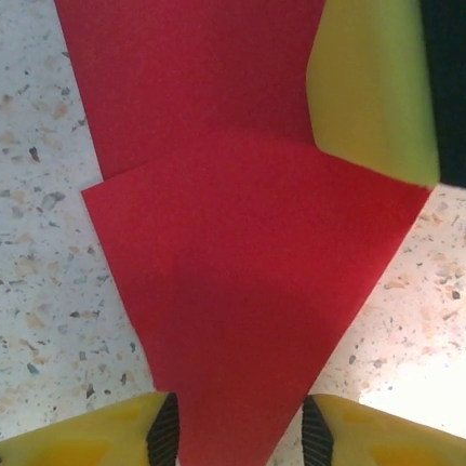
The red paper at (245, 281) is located 1.2 in from the end effector's fingertips.
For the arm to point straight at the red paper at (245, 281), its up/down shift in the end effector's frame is 0.8 in up.
